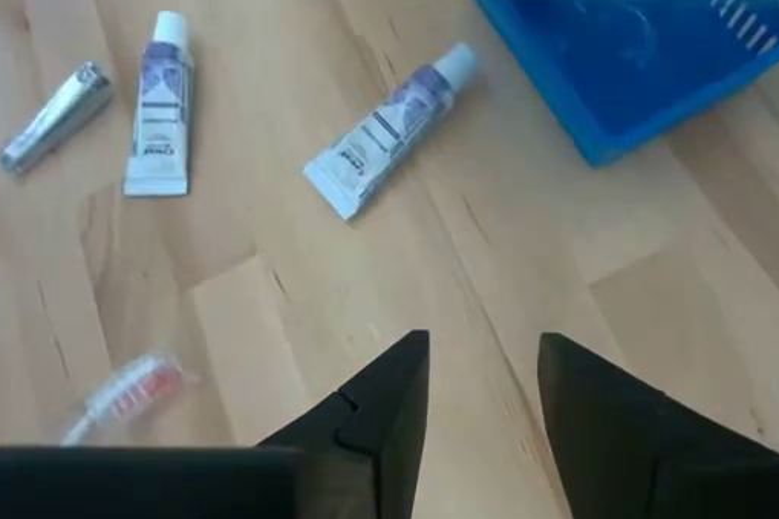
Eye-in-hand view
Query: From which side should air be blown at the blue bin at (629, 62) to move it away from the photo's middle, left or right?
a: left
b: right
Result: a
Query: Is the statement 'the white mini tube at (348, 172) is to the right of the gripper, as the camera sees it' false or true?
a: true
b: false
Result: b
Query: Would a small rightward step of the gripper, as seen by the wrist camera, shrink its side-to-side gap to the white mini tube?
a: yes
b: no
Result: b
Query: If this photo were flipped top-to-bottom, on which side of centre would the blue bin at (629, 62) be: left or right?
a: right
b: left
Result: a
